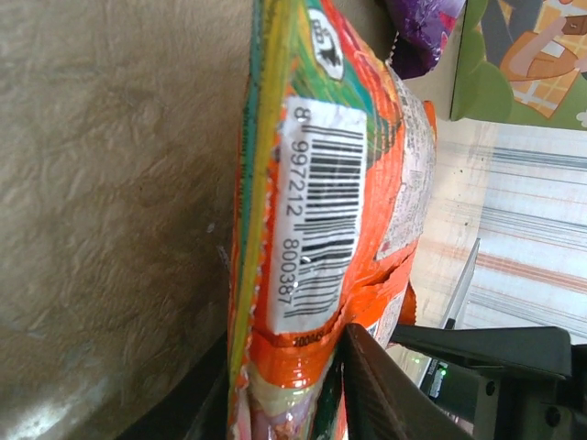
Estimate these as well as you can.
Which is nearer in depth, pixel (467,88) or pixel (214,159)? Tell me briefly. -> Looks like pixel (214,159).
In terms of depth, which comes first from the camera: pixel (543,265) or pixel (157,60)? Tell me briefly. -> Pixel (157,60) is the nearer one.
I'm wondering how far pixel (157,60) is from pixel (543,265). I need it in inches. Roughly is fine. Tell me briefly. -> ~31 in
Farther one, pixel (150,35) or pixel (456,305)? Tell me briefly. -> Pixel (456,305) is the more distant one.
